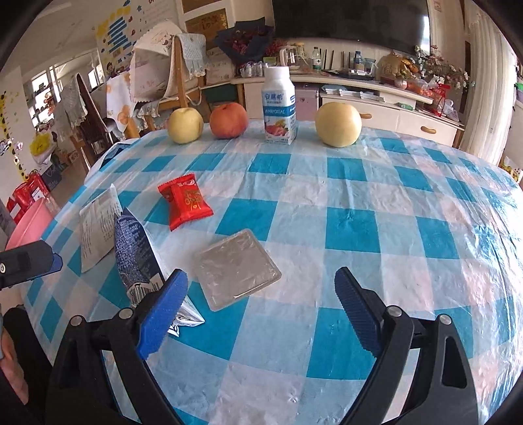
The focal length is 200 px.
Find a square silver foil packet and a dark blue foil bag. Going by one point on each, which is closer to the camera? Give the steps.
Square silver foil packet: pixel (237, 268), depth ≈ 16.4 cm
Dark blue foil bag: pixel (137, 259), depth ≈ 12.8 cm
Compare the depths: 12.8 < 16.4
Answer: dark blue foil bag
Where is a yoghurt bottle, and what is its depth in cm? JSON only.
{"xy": [279, 104], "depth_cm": 28.2}
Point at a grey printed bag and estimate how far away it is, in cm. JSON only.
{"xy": [98, 225], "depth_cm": 21.4}
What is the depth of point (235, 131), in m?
0.358
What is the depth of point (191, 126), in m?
0.360
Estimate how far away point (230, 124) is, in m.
0.344
